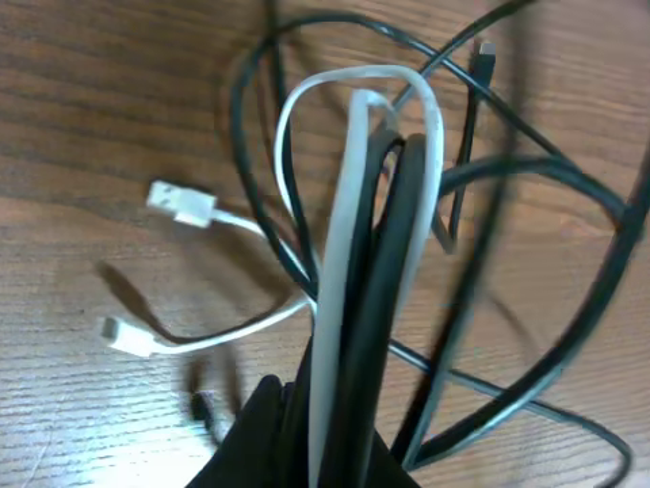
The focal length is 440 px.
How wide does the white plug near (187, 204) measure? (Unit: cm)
Around 1.5 cm
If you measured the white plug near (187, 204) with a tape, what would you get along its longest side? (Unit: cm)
Around 2.7 cm
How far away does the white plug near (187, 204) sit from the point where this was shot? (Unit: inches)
Around 7.5 in
